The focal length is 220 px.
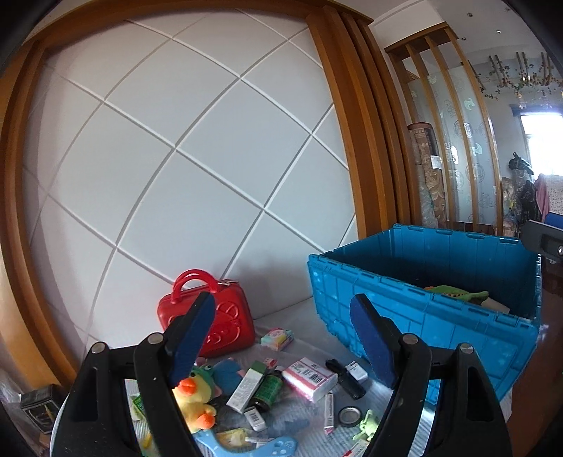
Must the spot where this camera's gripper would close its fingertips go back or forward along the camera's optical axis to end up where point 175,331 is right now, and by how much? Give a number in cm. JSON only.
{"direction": "back", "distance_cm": 5.2}

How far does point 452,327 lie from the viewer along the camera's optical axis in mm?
213

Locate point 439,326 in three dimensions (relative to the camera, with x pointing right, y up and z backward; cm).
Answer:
(23.3, -13.0, -23.4)

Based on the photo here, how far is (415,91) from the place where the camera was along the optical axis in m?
1.17

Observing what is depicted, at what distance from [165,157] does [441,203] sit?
60.68 inches

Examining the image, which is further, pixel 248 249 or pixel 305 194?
pixel 305 194

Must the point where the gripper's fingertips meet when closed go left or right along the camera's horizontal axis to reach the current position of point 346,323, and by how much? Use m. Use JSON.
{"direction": "right", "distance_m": 0.156}

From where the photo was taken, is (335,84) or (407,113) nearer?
(335,84)

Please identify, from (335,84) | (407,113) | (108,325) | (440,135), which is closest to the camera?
(108,325)

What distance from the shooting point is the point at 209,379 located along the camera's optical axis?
40.6 cm

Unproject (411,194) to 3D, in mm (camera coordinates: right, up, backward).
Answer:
(732, 245, -1035)

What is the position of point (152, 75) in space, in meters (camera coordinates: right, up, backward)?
(-0.513, 0.654, -0.565)

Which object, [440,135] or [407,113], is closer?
[440,135]

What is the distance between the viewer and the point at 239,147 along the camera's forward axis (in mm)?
766

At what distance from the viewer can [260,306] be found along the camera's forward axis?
0.87 meters

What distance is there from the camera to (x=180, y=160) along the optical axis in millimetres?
680

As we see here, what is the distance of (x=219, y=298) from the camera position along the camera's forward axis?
602mm

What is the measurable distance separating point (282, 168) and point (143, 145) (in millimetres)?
557

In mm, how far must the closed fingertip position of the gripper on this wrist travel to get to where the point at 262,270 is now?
739

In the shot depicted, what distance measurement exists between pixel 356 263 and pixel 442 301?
406 mm

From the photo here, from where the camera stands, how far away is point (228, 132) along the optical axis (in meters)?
0.74

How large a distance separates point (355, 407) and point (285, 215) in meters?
0.72

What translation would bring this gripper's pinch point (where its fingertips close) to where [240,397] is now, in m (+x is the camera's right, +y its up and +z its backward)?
(-0.089, -0.320, -0.249)

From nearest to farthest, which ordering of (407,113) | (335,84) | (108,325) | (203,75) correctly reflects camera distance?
(108,325) → (203,75) → (335,84) → (407,113)

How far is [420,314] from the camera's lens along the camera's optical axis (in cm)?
26.8

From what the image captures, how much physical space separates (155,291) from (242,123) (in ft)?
2.36

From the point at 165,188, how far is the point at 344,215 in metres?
0.79
